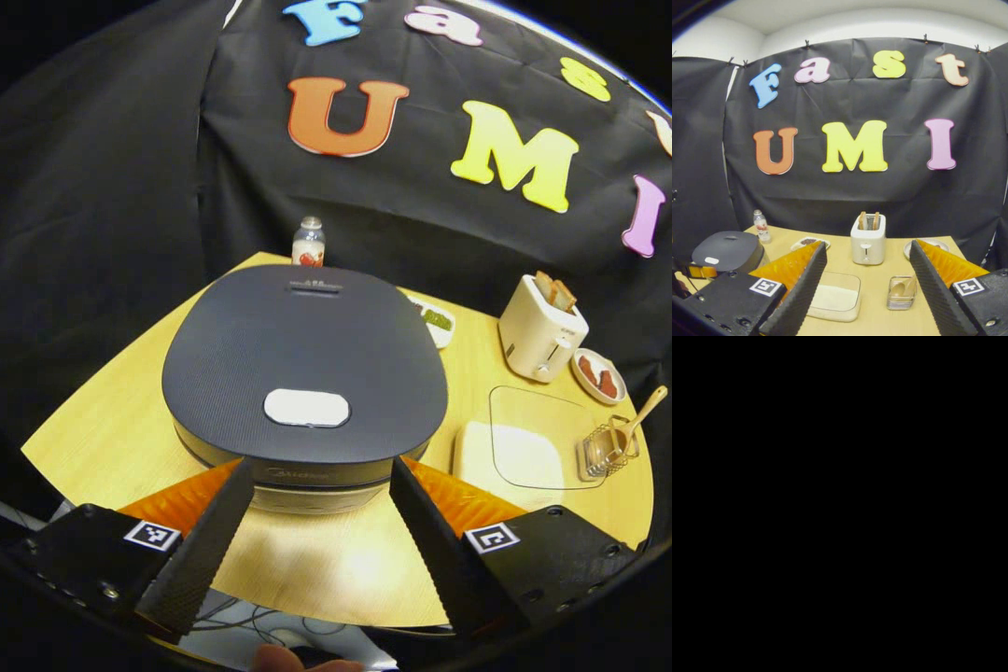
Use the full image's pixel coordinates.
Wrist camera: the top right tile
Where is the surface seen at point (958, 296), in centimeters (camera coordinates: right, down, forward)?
(5.2, 6.8, 4.4)

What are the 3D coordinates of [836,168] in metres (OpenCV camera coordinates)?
(-0.020, 0.005, 0.974)

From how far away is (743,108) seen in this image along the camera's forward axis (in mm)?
954

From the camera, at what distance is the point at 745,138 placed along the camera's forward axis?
39.21 inches

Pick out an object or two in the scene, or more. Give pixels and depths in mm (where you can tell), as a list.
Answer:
- cooker [726,251]
- rice box [836,297]: 378 mm
- holder [902,292]: 319 mm

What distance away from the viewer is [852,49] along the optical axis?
92.0 cm

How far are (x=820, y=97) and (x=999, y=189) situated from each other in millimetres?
1275

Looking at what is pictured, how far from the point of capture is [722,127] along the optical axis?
91.8cm

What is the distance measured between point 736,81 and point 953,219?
5.682 feet

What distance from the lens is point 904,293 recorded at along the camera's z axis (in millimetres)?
312

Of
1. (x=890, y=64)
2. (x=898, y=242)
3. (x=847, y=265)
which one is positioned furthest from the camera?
(x=890, y=64)

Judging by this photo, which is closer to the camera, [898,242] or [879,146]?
[898,242]

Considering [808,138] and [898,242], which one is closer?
[898,242]

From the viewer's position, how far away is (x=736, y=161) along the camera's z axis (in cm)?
102.9

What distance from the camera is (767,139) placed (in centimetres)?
101.3

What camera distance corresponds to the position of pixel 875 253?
1.815ft

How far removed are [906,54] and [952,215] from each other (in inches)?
47.97

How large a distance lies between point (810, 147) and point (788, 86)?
502 mm
